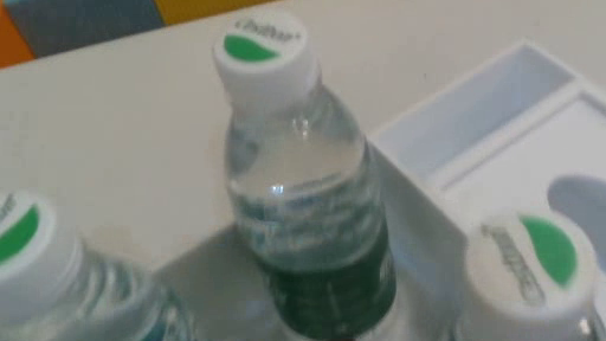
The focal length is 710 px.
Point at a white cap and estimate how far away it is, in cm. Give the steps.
Location: (266, 64)
Endpoints: (249, 14), (282, 109)
Apparent span = √((282 - 249)² + (109 - 14)²) = 101 px
Actual span ≈ 3.4 cm
Depth = focal length · actual span / apparent span = 710 · 3.4 / 101 = 23.9 cm
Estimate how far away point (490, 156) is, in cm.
35.6
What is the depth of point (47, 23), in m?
0.953
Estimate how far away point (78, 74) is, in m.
0.548
